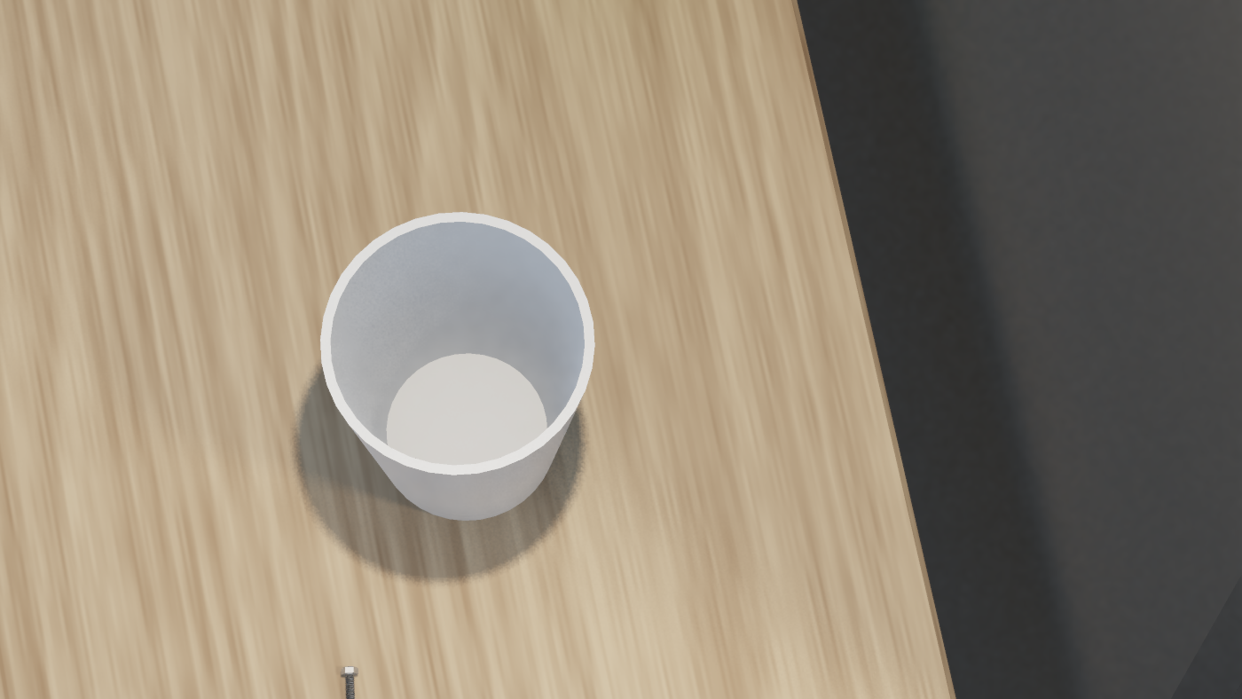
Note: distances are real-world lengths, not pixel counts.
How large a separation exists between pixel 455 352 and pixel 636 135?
9.6 centimetres

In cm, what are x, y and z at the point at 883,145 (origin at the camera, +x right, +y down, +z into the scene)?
(9.6, -7.5, 167.1)

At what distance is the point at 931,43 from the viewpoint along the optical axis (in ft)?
4.90

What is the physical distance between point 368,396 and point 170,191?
0.11m

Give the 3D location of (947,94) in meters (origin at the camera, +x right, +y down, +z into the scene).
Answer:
(0.107, -0.083, 1.481)

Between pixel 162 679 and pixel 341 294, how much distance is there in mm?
153

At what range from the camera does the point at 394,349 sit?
1433 mm

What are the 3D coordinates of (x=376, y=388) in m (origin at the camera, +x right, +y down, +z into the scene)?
(-0.077, 0.012, 1.433)

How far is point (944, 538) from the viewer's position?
1714 millimetres

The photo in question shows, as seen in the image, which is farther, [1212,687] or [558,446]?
[558,446]

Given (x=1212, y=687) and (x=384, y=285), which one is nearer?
(x=1212, y=687)

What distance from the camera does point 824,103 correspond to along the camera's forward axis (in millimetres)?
1829

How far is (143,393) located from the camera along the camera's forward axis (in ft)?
4.79

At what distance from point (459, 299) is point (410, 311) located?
0.02m

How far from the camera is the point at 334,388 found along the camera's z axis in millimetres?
1356

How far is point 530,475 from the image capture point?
1.40 m

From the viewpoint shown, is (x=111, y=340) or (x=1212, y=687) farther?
(x=111, y=340)

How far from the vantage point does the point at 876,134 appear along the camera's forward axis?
1685mm

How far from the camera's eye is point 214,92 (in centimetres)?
149.1

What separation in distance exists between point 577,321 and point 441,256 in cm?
5.1

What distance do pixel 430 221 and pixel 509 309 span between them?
6.1cm
